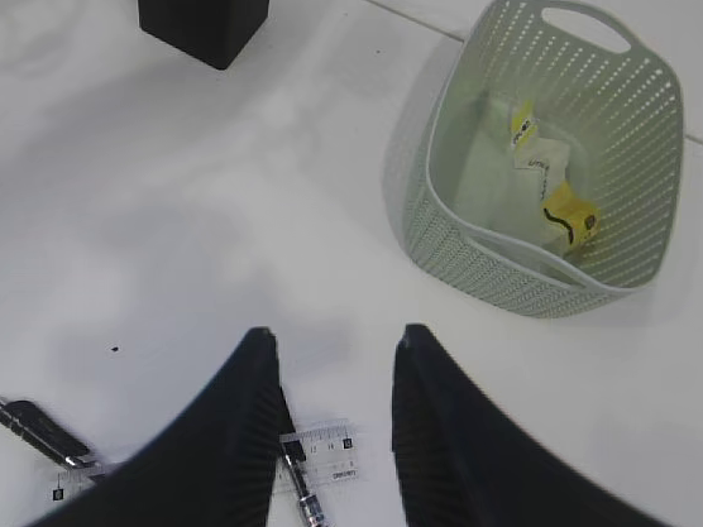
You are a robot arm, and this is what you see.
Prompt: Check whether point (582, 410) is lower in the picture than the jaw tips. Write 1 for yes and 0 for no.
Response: 1.

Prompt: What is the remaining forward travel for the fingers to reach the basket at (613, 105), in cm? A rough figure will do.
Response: 37 cm.

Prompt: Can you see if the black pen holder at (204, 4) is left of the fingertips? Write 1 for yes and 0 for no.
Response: 1

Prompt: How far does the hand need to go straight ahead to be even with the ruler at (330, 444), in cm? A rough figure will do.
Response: 16 cm.

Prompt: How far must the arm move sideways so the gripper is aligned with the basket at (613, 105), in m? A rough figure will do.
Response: 0.22 m to the right.

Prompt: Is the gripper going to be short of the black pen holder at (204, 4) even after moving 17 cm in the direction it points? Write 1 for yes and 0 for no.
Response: 1

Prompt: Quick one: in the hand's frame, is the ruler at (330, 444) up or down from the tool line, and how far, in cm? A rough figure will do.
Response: 19 cm down.

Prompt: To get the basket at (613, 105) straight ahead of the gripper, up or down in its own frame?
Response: Down.

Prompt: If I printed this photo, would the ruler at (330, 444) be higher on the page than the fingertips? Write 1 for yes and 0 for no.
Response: 0.

